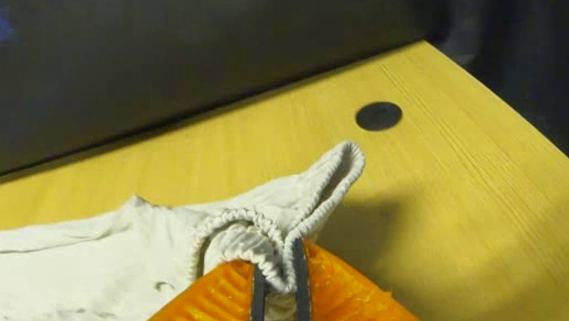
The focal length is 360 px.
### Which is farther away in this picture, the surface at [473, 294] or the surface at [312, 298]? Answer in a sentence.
Comparing the surface at [473, 294] with the surface at [312, 298], the object at greater depth is the surface at [473, 294].

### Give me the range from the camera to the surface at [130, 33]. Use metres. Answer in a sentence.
The surface at [130, 33] sits 0.379 meters from the camera.

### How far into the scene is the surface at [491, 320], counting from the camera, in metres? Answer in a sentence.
The estimated depth of the surface at [491, 320] from the camera is 0.205 meters.

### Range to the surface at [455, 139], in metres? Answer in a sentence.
Relative to the camera, the surface at [455, 139] sits at a depth of 0.343 meters.

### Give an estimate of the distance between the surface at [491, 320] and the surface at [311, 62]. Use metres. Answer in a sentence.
The real-world distance between the surface at [491, 320] and the surface at [311, 62] is approximately 0.406 meters.

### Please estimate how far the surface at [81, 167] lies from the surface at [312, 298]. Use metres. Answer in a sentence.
The Euclidean distance from the surface at [81, 167] to the surface at [312, 298] measures 0.514 meters.

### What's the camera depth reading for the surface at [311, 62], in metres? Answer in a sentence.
The range from the camera to the surface at [311, 62] is 0.461 meters.

